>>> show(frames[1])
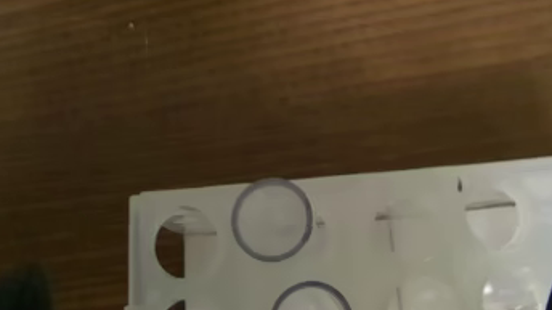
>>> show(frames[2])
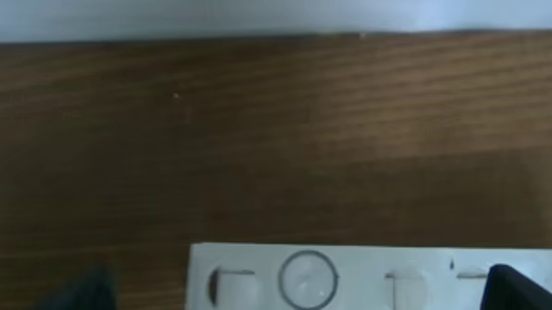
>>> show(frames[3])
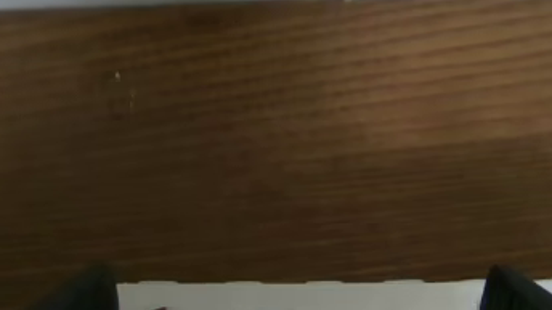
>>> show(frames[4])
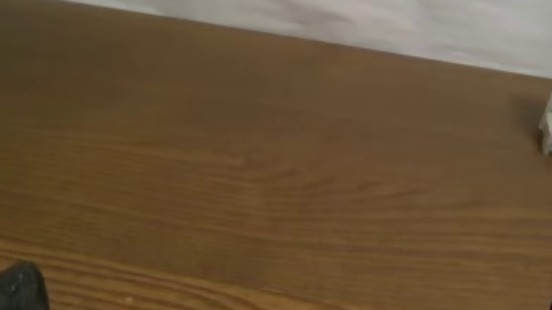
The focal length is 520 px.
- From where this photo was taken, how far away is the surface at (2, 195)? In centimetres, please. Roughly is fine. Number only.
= 36
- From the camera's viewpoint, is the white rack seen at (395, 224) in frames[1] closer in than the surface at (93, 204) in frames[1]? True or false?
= true
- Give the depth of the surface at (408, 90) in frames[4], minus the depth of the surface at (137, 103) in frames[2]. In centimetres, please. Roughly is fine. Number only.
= 23
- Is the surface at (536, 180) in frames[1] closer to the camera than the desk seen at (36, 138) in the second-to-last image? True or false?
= true
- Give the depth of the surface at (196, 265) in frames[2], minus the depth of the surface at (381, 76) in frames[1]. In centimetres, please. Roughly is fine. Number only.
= -6
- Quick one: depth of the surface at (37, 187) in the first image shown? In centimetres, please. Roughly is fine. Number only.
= 24
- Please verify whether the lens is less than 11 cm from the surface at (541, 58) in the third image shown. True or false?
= false
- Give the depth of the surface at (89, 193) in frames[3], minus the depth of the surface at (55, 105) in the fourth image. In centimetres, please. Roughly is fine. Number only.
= -23
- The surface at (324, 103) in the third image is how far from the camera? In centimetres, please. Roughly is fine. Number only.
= 24
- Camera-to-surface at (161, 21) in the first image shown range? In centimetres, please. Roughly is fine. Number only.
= 26
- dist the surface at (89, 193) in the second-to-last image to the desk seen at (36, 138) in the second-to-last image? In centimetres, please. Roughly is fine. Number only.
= 4
